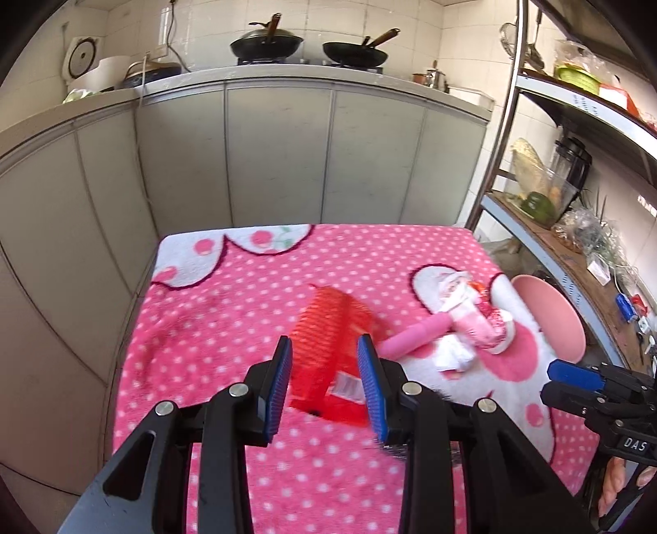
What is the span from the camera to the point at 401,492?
13.7 centimetres

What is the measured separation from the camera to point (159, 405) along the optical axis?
6.3 centimetres

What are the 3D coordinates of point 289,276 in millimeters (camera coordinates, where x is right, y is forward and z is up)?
(-44, 301, 4)

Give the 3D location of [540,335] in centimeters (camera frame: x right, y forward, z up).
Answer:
(28.9, 24.7, -7.6)

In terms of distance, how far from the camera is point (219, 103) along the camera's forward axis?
2.219 ft

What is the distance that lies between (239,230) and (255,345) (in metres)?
0.182

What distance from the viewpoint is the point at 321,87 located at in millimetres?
719

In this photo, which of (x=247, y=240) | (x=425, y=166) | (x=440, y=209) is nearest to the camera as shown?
(x=247, y=240)

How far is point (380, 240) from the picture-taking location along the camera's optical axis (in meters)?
0.366

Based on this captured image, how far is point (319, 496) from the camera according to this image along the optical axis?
134 mm

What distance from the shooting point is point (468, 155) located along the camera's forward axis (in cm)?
100.0

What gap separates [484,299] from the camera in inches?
9.43

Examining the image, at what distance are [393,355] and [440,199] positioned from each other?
1177mm

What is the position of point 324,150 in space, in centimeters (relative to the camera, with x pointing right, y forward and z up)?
(-0.8, 90.1, 50.4)

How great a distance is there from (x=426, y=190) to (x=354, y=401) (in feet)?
3.839

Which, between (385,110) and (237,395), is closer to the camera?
(237,395)

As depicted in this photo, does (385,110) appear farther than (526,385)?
Yes

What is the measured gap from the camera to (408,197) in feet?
3.702

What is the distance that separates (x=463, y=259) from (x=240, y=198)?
2.903 ft

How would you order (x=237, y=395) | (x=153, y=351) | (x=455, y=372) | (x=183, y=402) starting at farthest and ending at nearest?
(x=455, y=372) > (x=153, y=351) > (x=183, y=402) > (x=237, y=395)

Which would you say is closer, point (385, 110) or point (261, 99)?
point (261, 99)

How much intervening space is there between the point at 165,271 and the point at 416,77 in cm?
155.3

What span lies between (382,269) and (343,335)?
154mm
